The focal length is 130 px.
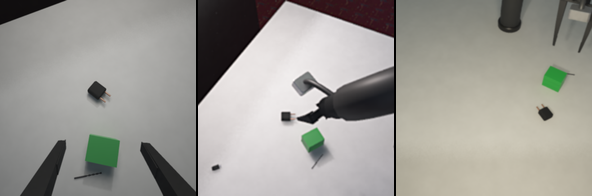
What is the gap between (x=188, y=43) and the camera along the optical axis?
357mm

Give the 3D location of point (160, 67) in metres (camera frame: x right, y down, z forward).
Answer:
(0.159, -0.080, 0.338)

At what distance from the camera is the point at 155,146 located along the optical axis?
29.2 centimetres

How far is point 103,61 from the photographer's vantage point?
33.8cm

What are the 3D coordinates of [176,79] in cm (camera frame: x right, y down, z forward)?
(19.3, -4.5, 33.1)

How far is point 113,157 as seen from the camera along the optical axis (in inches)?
9.34

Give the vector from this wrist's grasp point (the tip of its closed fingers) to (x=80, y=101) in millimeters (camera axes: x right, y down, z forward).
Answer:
(-49, -31, 200)

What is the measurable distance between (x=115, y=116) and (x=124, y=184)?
0.143 metres

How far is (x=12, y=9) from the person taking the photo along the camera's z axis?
0.506m

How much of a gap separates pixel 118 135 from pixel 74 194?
0.509ft

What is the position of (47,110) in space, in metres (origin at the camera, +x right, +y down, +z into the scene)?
(-0.126, 0.030, 0.303)

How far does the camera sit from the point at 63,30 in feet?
1.177

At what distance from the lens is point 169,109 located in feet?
1.026

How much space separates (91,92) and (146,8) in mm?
307

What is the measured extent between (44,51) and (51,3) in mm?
373

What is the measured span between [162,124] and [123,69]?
160 mm

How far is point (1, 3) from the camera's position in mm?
467

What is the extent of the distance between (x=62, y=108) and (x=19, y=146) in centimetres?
13.2

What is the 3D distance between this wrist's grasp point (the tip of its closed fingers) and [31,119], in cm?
25.0

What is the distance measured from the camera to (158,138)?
0.296 m
